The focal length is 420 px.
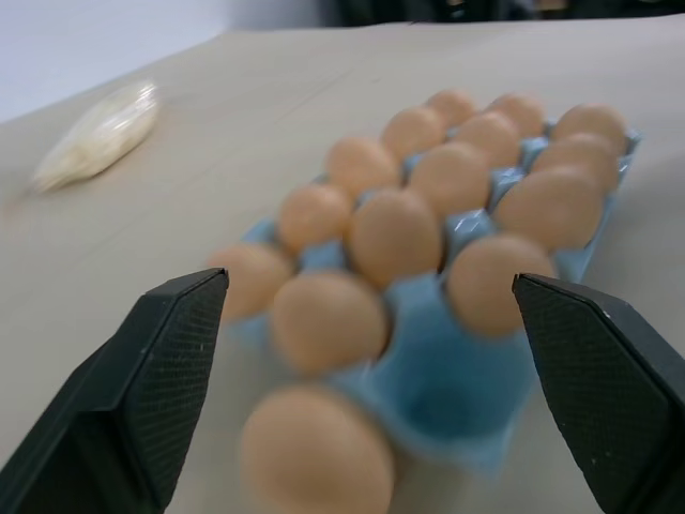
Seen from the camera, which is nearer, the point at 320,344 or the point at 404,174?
the point at 320,344

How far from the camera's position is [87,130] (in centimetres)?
36.0

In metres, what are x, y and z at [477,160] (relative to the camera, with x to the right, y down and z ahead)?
(0.064, -0.047, 0.199)

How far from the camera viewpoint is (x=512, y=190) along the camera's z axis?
18.3cm

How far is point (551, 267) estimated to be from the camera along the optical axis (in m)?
0.14

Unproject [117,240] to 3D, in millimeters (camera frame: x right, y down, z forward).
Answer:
(-164, -14, 307)

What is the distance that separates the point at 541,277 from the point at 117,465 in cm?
9.1

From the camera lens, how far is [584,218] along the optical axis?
0.538ft

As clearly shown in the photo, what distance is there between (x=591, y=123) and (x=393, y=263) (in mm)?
155

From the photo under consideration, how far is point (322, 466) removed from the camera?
0.346 ft

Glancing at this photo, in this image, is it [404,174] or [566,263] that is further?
[404,174]

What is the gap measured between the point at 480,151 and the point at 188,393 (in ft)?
0.65

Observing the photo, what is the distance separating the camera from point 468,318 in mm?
140

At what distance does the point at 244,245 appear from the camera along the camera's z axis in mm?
180

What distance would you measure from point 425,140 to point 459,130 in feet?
0.07

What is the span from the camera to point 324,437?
0.359 feet

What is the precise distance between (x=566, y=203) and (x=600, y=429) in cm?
11.6

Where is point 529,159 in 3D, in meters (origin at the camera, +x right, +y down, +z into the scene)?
(0.099, -0.053, 0.223)

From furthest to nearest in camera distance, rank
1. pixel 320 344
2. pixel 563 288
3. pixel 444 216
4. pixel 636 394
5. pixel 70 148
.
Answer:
pixel 70 148
pixel 444 216
pixel 320 344
pixel 563 288
pixel 636 394

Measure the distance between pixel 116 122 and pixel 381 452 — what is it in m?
0.38

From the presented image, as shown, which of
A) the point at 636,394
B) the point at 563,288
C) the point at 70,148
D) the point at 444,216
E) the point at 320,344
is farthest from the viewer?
the point at 70,148

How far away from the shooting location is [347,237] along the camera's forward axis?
0.18m
